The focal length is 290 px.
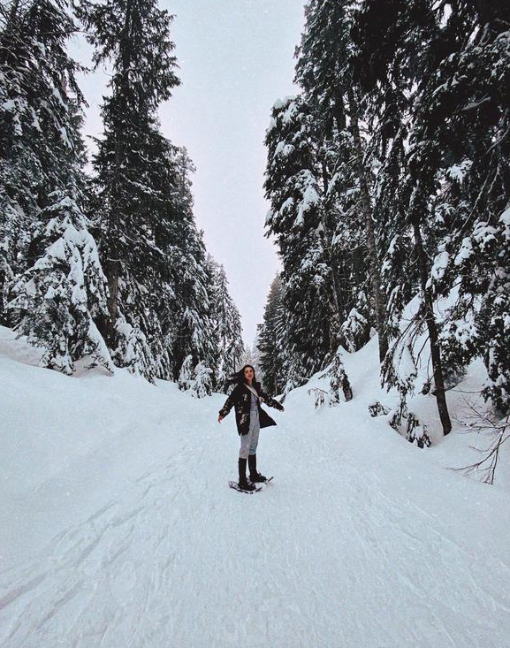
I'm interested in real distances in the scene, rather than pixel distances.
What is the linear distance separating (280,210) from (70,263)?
820 cm

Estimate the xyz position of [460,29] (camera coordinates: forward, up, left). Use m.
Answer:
(4.47, 4.65, -3.23)

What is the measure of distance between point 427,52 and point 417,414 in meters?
7.43

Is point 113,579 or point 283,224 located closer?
point 113,579

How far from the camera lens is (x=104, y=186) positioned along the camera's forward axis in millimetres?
11148

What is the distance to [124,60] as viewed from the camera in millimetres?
10521

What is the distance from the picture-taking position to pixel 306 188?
11420 mm

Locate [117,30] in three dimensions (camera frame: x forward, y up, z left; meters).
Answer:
(10.21, 10.84, 5.09)

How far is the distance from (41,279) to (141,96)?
28.2ft

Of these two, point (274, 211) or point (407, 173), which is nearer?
point (407, 173)

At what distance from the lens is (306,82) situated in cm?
1429

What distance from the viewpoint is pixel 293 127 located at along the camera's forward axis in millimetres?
11826

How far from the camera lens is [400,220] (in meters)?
6.31

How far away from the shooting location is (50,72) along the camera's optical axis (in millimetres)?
7073

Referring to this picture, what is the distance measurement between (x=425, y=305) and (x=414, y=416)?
2.73 m

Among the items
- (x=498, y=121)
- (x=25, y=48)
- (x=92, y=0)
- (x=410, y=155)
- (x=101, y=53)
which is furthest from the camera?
(x=101, y=53)

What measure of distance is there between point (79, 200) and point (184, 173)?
43.1 feet

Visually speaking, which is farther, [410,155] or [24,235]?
[24,235]

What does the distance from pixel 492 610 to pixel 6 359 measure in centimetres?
856

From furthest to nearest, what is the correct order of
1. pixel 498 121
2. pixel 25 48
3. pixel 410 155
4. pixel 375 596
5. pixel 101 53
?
pixel 101 53 > pixel 25 48 > pixel 410 155 > pixel 498 121 > pixel 375 596

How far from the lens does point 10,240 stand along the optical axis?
10.2m

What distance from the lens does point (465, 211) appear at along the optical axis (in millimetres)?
5417

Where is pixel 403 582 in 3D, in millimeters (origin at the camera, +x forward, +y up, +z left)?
(2747, -2323, -1339)
